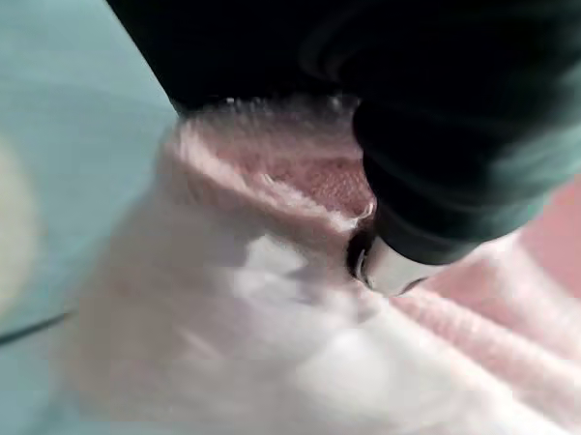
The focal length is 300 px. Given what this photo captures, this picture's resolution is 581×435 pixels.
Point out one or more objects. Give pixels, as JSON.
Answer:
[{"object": "towel", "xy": [306, 308]}]

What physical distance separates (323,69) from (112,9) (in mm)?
47

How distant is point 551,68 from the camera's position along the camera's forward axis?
0.040 metres

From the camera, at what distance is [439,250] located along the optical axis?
0.077 m

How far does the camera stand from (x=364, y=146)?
0.070 meters

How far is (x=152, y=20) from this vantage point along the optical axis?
68 mm

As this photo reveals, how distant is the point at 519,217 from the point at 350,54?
4.9 cm

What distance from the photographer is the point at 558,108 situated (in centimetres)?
4.3

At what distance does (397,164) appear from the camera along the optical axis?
2.45 inches

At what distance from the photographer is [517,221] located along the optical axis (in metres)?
0.065

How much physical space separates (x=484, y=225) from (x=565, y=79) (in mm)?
31

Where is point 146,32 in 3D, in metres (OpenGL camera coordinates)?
(-0.032, 0.041, -0.072)

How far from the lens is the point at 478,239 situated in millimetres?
67

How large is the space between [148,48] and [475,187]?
0.079 meters

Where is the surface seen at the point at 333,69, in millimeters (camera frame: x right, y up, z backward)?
(9, 31, -65)
